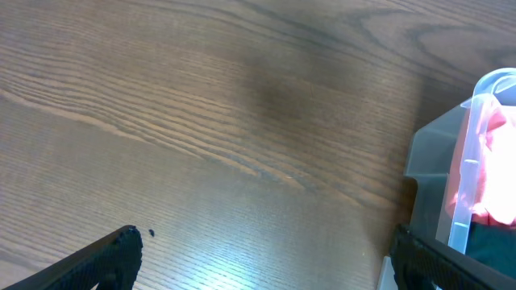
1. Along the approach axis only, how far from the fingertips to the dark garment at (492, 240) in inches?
Roughly 2.9 inches ahead of the tips.
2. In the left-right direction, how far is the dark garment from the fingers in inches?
I'd say 6.9 inches to the right.
